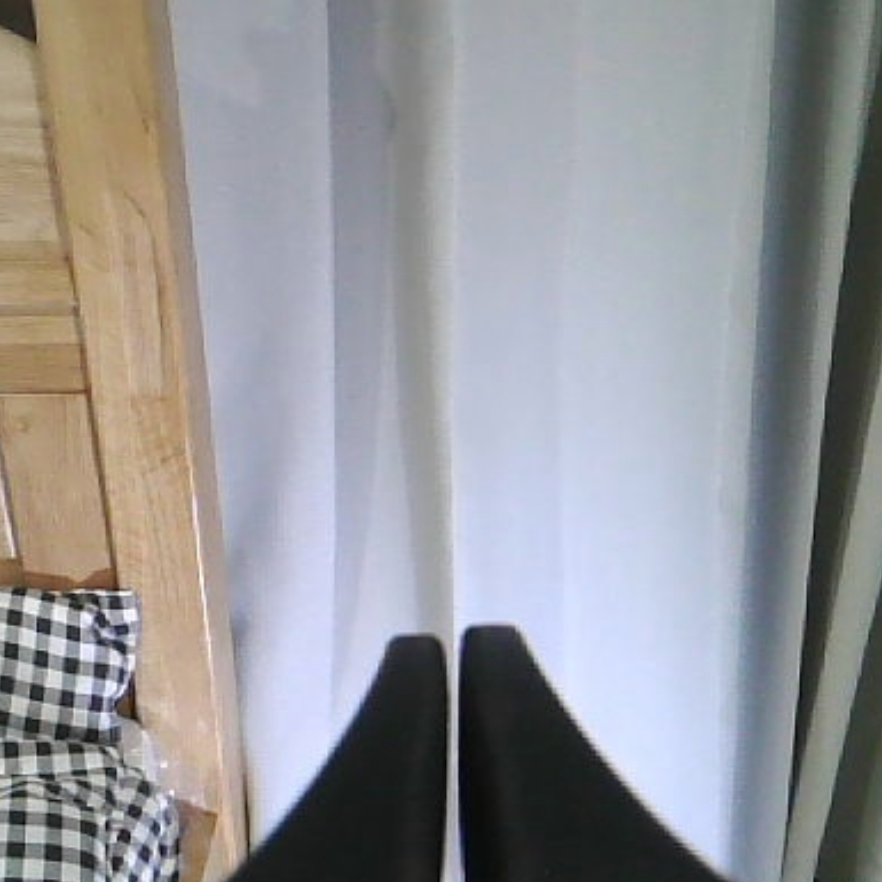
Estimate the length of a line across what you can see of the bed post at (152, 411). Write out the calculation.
True size ~ 7.0 cm
Edges: (95, 419), (204, 405)
Size in pixels = sqrt((204 - 95)**2 + (419 - 405)**2) = 110 px
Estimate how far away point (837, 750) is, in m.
1.087
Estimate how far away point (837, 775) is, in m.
1.168
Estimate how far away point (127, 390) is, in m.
0.722
